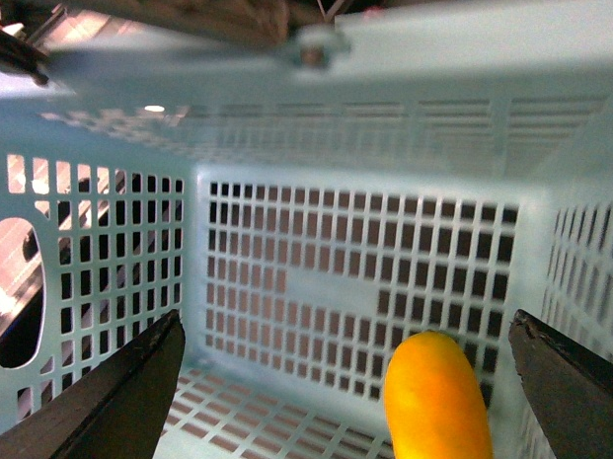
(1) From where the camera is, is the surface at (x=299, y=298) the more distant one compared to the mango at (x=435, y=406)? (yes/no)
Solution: yes
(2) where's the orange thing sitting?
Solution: inside the plastic basket with holes
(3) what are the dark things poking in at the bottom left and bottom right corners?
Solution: the gripper's fingers
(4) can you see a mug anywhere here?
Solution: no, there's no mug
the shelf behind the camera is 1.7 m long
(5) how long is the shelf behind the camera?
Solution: the shelf behind the camera is 1.7 m long.
